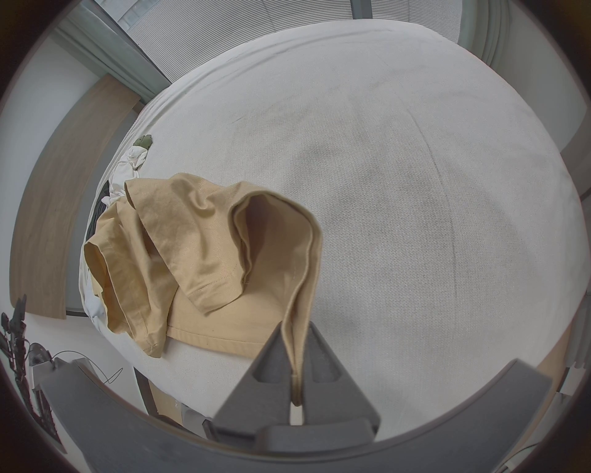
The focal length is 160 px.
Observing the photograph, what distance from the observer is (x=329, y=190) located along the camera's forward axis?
0.476 ft

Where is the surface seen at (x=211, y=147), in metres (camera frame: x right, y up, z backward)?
(-0.138, 0.148, -0.223)

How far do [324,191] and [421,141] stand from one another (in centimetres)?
12.9

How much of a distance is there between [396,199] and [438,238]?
51 mm

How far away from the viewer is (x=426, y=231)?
113 millimetres

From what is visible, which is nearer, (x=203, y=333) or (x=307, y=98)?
(x=203, y=333)

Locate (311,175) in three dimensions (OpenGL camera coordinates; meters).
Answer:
(0.016, 0.062, -0.155)

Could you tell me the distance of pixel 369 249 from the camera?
123 millimetres

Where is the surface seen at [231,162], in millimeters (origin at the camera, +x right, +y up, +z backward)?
(-86, 101, -196)

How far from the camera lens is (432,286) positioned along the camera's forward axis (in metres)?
0.103

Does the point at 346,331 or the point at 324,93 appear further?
the point at 324,93

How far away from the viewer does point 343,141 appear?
15.5cm

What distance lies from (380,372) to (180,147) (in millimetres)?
464

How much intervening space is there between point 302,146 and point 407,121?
0.441ft

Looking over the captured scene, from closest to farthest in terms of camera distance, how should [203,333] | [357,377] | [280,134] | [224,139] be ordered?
[357,377], [203,333], [280,134], [224,139]

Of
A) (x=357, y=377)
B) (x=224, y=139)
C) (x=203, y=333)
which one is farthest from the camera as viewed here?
(x=224, y=139)

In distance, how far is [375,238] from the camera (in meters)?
0.124

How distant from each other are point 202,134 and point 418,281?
38.7 cm

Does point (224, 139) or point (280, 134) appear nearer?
point (280, 134)

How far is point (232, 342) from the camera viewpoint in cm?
12.6

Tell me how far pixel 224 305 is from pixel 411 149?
24.8 centimetres

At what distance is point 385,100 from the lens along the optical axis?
15.7cm

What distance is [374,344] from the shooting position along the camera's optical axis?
10.6 cm
